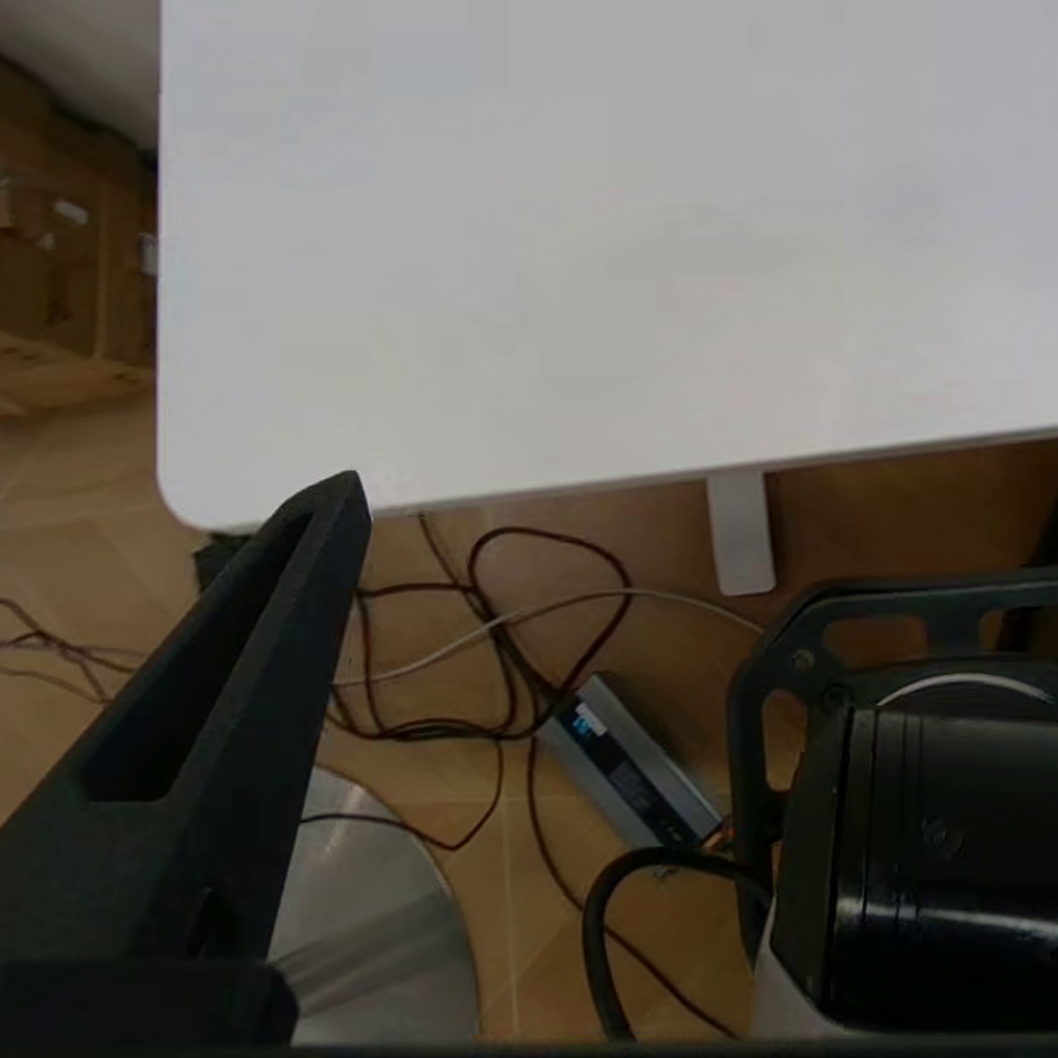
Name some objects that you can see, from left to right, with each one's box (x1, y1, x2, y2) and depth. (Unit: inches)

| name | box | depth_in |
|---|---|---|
| cardboard box | [96, 134, 157, 369] | 49.7 |
| round silver metal base | [269, 770, 479, 1045] | 45.9 |
| grey power strip | [536, 673, 721, 848] | 41.3 |

